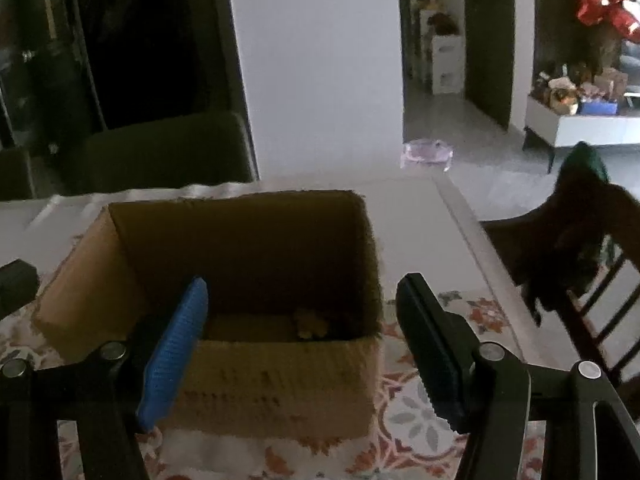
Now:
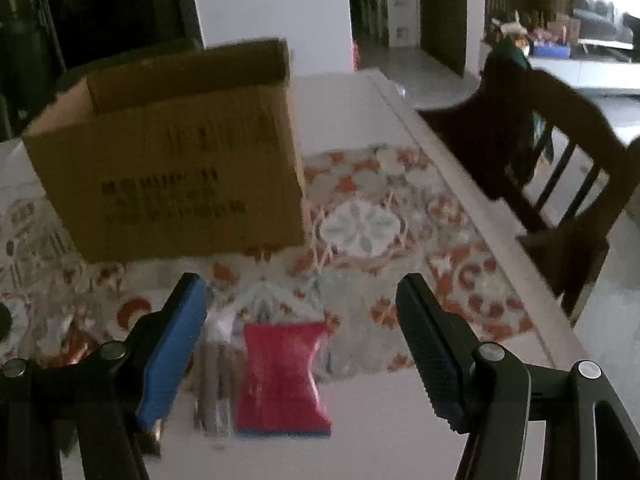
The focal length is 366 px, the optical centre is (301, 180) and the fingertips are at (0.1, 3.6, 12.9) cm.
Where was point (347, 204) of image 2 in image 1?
[414, 382]
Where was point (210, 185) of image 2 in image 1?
[271, 403]
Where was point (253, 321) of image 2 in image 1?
out of view
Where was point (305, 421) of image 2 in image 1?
out of view
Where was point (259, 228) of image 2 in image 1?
[319, 428]
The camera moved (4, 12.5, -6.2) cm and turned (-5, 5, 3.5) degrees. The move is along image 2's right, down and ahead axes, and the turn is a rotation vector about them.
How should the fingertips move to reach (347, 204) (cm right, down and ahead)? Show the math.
Same point in image 1: (414, 382)
Lens distortion: too large to triangulate
Depth ≈ 36.2 cm
Right of the camera = (x − centre x) × depth ÷ focal length = (347 − 301) × 36.2 ÷ 366 = 4.5 cm
Down from the camera = (y − centre y) × depth ÷ focal length = (204 − 180) × 36.2 ÷ 366 = 2.4 cm
From the fingertips = (right, down, depth) − fingertips = (4.5, 2.4, 36.2) − (0.1, 3.6, 12.9) = (4.4, -1.2, 23.3) cm
Between the fingers? no
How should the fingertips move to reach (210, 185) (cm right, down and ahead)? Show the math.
Same point in image 1: (271, 403)
Lens distortion: too large to triangulate
Depth ≈ 27.4 cm
Right of the camera ≈ -7.0 cm
Down from the camera ≈ 0.4 cm
From the fingertips = (right, down, depth) − fingertips = (-7.0, 0.4, 27.4) − (0.1, 3.6, 12.9) = (-7.1, -3.2, 14.5) cm
Between the fingers? no
